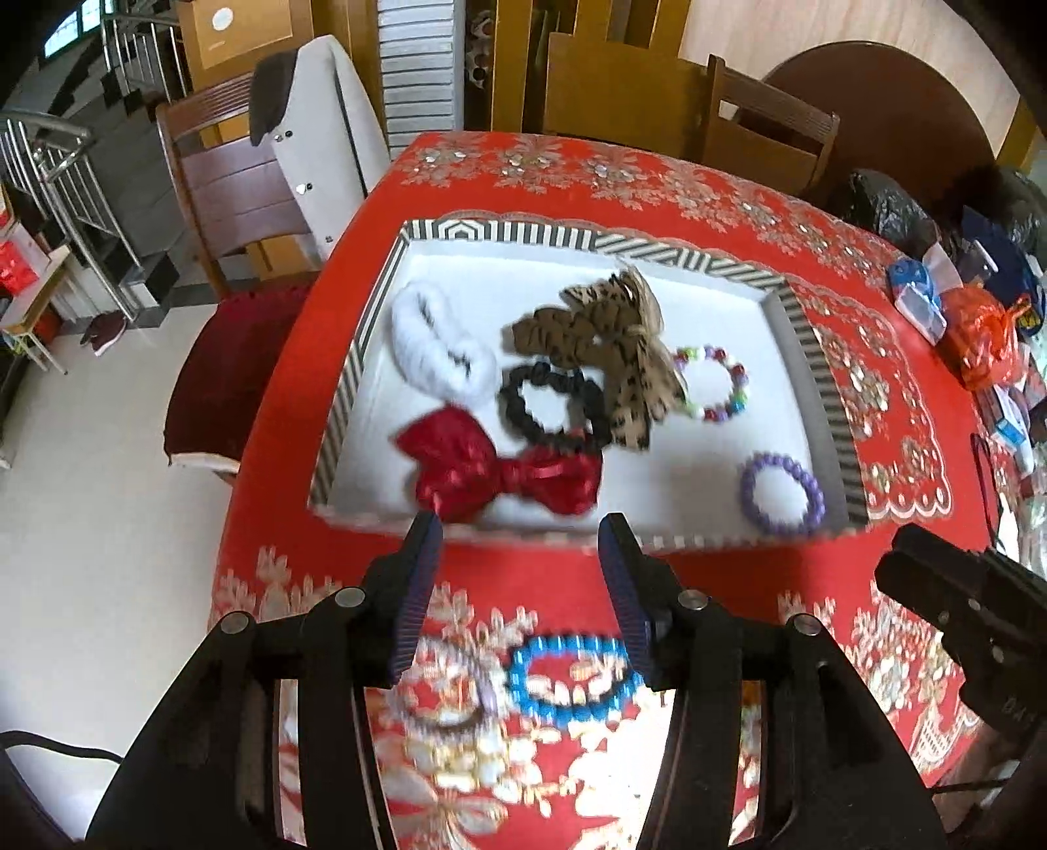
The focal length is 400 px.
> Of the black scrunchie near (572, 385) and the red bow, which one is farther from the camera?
I'd go with the black scrunchie.
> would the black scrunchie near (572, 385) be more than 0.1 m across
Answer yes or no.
No.
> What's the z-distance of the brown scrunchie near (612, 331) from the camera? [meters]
It's 0.246 m away.
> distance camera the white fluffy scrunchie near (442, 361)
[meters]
0.207 m from the camera.
